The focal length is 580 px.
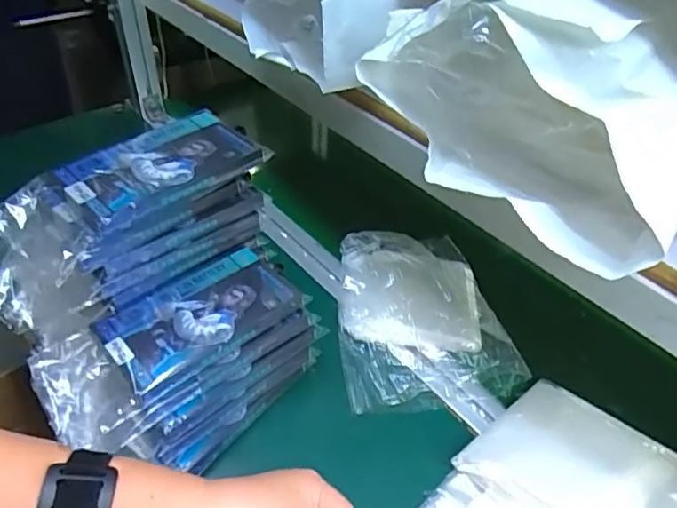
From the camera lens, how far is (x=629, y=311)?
0.40 meters

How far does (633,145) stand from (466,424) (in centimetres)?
33.3

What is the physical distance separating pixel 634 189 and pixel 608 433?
0.924 ft

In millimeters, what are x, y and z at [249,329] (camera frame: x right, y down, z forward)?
(-80, 67, 518)

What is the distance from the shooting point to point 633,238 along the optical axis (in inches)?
14.39

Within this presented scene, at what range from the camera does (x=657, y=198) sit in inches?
11.98

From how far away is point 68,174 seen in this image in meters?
0.52

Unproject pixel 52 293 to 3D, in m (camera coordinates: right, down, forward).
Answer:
(-0.251, 0.035, 0.508)

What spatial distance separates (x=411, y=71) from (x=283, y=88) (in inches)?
10.59

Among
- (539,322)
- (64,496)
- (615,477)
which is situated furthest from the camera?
(539,322)

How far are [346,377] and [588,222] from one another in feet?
0.97

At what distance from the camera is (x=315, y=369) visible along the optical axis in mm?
590

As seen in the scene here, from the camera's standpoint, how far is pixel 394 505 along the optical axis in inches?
19.27

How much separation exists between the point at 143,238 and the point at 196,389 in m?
0.14

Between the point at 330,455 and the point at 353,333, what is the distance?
0.453ft

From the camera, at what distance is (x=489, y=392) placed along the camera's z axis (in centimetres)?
56.8

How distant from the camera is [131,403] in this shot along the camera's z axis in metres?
0.46

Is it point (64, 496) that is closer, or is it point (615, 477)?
point (64, 496)

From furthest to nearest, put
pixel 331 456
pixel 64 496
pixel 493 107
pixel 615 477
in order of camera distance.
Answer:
pixel 331 456
pixel 615 477
pixel 493 107
pixel 64 496

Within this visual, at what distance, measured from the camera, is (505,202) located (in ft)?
1.28

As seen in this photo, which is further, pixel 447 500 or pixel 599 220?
pixel 447 500

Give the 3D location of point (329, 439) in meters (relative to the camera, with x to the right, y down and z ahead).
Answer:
(-0.009, 0.173, 0.539)

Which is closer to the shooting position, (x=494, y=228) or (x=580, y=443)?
(x=494, y=228)
